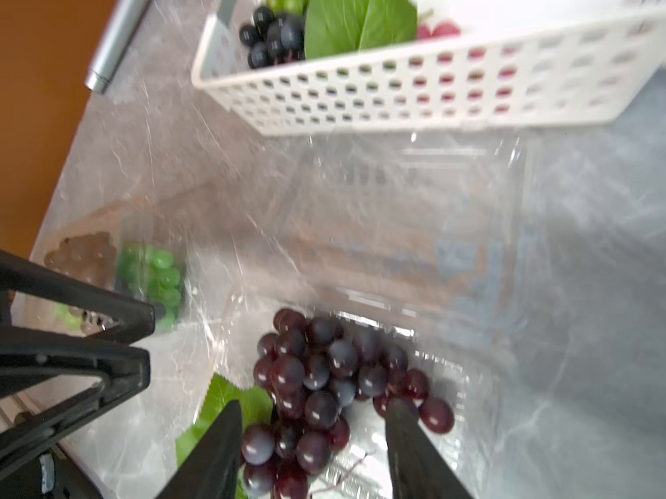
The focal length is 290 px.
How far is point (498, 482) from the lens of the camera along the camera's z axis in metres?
0.17

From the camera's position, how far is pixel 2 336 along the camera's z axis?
82mm

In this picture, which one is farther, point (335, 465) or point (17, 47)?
point (17, 47)

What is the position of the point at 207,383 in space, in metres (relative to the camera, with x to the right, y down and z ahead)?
(-0.115, 0.114, 0.262)

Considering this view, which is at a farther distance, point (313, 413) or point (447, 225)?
point (447, 225)

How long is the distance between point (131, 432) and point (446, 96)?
389mm

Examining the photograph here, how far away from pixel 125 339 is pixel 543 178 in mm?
259

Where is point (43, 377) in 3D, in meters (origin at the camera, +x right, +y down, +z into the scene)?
(-0.133, 0.055, 0.126)

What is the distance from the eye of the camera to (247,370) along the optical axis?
0.25 m

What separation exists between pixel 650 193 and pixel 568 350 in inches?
3.66

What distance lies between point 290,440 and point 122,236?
218 millimetres

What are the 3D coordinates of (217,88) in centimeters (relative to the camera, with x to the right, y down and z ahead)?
(-9.2, -11.8, 22.6)

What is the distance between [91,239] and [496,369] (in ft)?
1.13

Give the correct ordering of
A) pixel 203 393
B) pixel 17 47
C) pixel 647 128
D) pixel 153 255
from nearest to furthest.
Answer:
pixel 647 128, pixel 203 393, pixel 153 255, pixel 17 47

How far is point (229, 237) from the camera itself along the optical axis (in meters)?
0.29

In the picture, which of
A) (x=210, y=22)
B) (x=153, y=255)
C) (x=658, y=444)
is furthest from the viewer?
(x=153, y=255)

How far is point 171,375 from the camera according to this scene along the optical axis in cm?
28.0

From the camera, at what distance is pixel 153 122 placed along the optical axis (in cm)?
39.4

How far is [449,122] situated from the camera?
209mm

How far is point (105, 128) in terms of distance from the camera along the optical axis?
0.45 meters

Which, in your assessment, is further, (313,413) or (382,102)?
(382,102)

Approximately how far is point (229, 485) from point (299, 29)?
0.871ft

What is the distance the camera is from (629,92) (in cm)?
16.0
